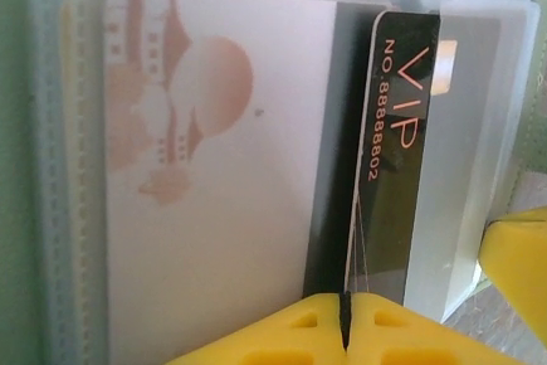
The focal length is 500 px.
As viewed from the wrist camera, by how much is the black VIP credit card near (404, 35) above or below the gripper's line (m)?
up: 0.051 m
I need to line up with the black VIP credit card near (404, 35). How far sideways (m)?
right: 0.010 m
